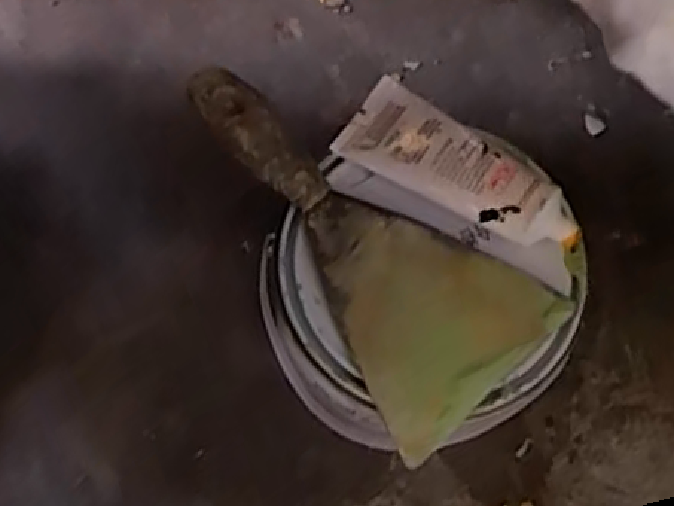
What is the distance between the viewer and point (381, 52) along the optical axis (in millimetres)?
621

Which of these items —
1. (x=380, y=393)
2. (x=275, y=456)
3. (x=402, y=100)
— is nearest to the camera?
(x=380, y=393)

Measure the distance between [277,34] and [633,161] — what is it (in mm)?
273

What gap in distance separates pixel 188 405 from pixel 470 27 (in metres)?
0.345

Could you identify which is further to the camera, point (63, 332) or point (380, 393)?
point (63, 332)

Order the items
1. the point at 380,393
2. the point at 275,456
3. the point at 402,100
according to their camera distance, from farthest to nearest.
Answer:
the point at 275,456 > the point at 402,100 > the point at 380,393

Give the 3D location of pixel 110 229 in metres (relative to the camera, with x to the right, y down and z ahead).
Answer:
(-0.161, -0.016, 0.595)

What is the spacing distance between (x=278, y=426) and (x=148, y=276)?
0.139 metres

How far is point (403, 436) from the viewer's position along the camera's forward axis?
1.307 feet

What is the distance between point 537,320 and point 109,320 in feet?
0.993

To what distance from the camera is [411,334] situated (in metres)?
0.409

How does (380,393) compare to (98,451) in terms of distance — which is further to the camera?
(98,451)

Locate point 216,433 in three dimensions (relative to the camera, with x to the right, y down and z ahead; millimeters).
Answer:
(-79, 119, 552)

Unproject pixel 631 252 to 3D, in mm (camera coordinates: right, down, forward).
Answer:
(205, -1, 594)

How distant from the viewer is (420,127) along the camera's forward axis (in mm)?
430

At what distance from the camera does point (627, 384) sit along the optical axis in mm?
565

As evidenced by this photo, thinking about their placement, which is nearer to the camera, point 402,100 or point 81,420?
point 402,100

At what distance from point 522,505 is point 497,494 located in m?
0.017

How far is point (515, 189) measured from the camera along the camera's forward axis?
0.407 meters

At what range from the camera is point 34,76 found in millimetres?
616

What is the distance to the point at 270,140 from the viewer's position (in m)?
0.418

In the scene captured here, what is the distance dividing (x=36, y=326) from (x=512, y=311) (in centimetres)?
33.4

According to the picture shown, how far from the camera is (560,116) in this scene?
61.4 centimetres
